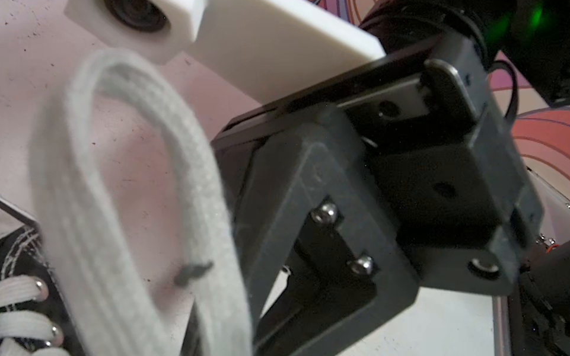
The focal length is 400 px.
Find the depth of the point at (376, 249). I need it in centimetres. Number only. 13
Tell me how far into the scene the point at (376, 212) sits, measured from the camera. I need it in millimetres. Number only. 130
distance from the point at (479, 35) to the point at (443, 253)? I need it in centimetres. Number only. 9
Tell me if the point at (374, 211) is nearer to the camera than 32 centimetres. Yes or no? yes
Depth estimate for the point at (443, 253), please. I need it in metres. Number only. 0.14
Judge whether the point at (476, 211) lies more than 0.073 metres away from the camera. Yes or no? yes
